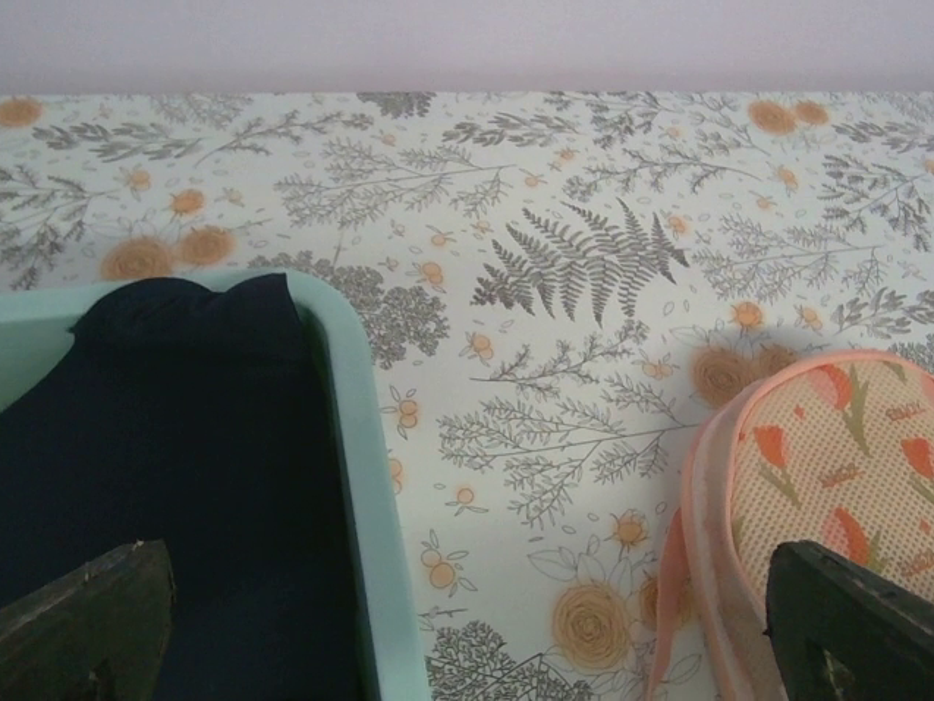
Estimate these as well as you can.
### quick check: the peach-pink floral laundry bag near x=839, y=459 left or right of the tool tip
Confirmed: right.

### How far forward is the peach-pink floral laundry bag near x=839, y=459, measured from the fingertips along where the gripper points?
7.7 inches from the fingertips.

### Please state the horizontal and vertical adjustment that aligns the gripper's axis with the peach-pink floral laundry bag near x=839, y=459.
Go 7.5 inches to the right and 4.5 inches down.

